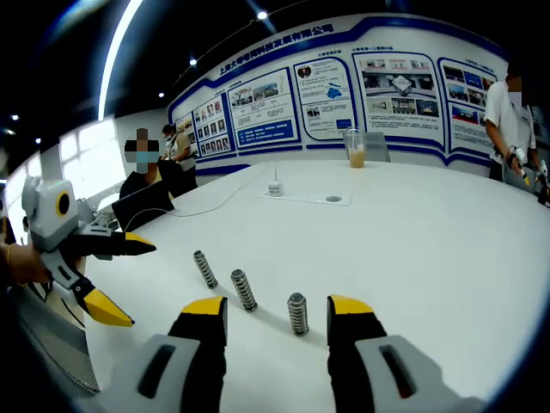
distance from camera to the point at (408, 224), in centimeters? about 28.4 centimeters
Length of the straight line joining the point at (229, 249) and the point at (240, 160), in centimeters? about 290.7 centimeters
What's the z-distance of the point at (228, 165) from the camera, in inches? about 127.1 inches
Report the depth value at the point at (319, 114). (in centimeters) about 192.8 centimeters
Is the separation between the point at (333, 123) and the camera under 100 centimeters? no
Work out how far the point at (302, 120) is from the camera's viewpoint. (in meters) about 2.084 meters
